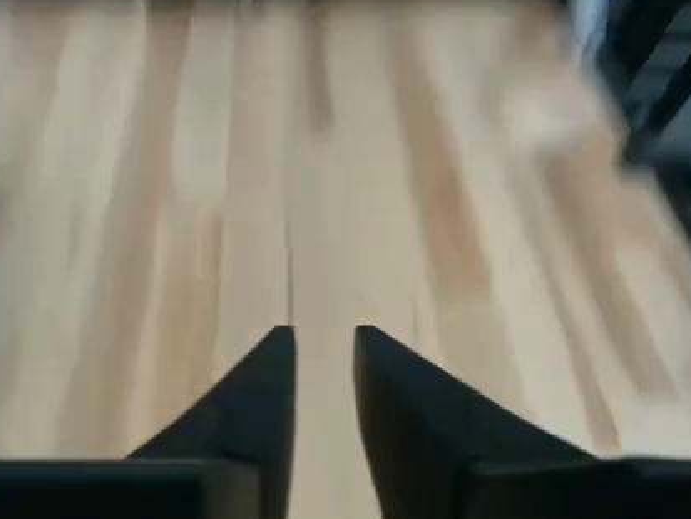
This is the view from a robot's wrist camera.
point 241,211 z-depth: 38.4 cm.
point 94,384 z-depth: 29.6 cm.
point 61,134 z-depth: 41.4 cm.
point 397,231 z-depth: 38.7 cm.
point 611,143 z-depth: 46.6 cm.
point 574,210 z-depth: 41.6 cm.
